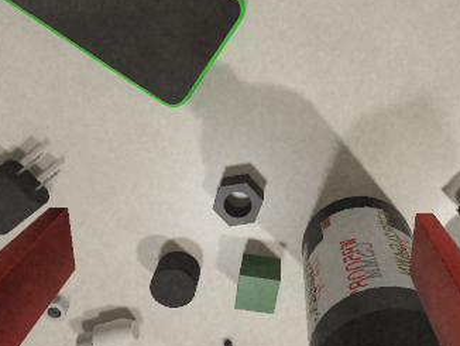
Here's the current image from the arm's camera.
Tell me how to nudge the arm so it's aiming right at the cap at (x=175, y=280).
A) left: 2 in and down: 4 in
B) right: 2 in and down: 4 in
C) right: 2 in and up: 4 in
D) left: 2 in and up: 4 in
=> A)
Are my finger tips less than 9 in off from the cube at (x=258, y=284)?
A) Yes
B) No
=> A)
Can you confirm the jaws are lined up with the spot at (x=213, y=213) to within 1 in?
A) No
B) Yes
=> A)
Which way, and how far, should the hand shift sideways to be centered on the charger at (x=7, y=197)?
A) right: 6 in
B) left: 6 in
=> B)
